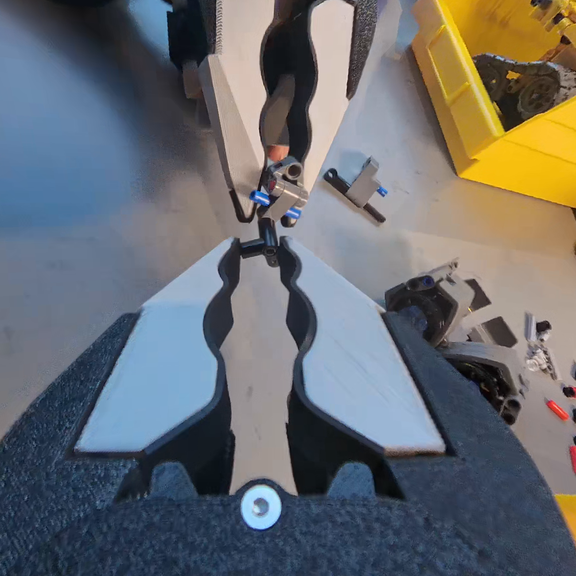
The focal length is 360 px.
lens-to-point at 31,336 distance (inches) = 5.5
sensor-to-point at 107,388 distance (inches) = 2.8
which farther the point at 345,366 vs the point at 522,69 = point at 522,69
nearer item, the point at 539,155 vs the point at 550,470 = point at 550,470
